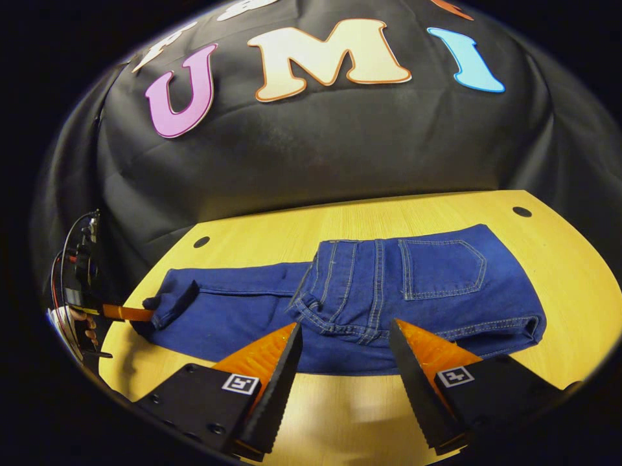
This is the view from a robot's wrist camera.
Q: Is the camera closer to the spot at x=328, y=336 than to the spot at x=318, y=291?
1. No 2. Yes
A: 2
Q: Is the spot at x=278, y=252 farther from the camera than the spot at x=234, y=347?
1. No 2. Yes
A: 2
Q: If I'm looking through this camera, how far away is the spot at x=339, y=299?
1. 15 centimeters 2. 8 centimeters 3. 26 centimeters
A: 3
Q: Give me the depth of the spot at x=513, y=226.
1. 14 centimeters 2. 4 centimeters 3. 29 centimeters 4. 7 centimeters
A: 3
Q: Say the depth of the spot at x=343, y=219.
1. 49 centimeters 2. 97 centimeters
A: 1
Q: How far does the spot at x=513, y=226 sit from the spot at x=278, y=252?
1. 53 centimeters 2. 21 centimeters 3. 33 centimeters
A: 1
